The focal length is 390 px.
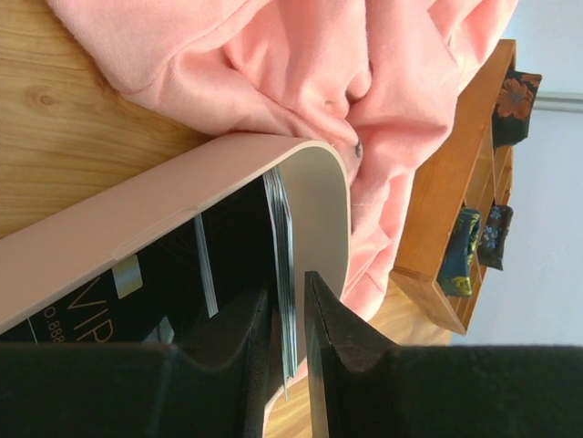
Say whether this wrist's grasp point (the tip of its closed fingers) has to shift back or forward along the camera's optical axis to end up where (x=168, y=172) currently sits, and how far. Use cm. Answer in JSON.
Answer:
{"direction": "back", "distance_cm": 2.6}

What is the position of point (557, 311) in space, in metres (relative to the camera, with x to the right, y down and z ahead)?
(0.522, 0.182, 0.762)

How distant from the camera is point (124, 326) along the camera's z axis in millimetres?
113

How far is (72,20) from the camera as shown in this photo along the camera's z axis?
0.324 feet

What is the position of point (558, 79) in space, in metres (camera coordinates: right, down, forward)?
(0.469, -0.243, 0.683)

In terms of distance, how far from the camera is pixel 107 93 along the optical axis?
0.399 ft

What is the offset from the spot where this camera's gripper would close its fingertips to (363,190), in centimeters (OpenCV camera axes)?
(3.5, -3.4, 3.9)

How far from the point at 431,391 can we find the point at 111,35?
112 mm

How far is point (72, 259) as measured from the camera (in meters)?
0.09

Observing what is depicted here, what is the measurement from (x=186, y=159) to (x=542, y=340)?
87.7 cm

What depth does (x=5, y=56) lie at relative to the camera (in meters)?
0.10

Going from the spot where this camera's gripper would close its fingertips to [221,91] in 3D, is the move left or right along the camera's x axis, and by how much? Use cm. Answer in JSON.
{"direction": "left", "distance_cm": 2.3}

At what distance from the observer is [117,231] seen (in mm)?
96

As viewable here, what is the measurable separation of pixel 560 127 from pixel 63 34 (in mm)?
903

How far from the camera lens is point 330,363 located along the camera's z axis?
6.1cm

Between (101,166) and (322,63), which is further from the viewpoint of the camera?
(322,63)

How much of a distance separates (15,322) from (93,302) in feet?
0.10

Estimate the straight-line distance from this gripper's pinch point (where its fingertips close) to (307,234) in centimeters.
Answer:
3.7

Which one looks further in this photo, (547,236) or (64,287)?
(547,236)

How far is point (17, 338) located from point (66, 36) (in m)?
0.08

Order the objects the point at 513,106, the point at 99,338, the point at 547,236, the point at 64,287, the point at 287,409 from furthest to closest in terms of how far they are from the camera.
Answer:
the point at 547,236
the point at 513,106
the point at 287,409
the point at 99,338
the point at 64,287

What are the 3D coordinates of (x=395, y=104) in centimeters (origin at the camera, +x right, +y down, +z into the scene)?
(4.9, -5.3, 18.4)

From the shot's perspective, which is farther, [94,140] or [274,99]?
[274,99]

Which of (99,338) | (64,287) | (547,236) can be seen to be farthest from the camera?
(547,236)

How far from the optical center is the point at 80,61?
113 millimetres

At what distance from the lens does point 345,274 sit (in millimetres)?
189
